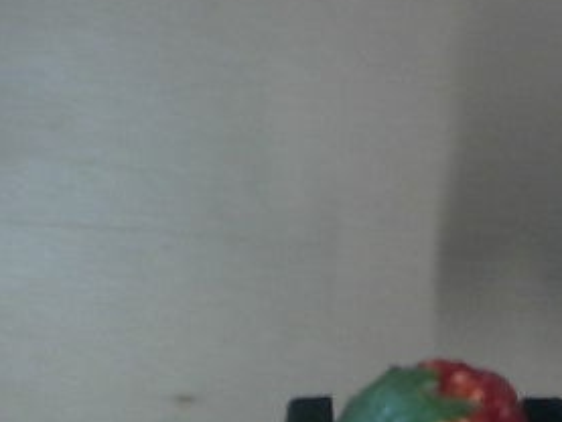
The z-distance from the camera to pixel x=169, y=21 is 18.1 cm.
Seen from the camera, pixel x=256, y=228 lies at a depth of 19.2 cm.
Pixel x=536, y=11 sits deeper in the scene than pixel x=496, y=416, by 3.4 cm.
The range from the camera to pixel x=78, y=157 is 19.2 cm.
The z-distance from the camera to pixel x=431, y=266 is 19.0 cm.
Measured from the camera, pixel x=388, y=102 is 18.1 cm away.
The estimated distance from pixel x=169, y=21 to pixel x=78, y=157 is 3.4 cm.
